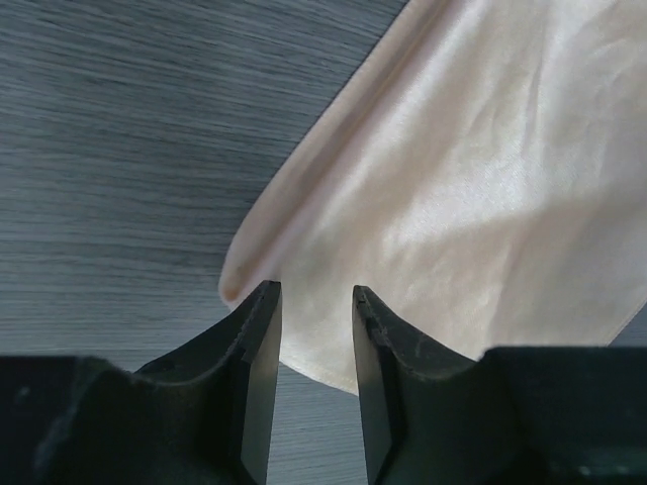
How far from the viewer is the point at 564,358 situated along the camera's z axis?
0.035 meters

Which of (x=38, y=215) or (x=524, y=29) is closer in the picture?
(x=38, y=215)

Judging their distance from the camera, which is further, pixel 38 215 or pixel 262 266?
pixel 262 266

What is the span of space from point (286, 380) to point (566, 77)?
0.666 ft

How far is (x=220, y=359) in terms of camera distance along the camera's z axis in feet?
0.259

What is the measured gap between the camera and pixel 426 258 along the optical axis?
19.8cm

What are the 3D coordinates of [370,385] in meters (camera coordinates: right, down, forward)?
(0.012, 0.035, 0.100)

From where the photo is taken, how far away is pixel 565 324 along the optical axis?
25.0 centimetres

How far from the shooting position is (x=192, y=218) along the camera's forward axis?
15.6 centimetres

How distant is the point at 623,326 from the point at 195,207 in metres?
0.292

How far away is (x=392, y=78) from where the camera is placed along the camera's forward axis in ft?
0.541

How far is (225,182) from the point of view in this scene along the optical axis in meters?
0.156

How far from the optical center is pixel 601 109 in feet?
0.677

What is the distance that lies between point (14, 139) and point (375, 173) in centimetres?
13.3

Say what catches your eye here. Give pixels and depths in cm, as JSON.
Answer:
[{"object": "napkin", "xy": [475, 182], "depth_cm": 19.4}]

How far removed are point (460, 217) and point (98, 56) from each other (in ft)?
0.542

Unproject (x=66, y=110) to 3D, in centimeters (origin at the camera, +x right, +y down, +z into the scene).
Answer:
(-8.7, -4.5, 13.2)

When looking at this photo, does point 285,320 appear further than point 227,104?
Yes
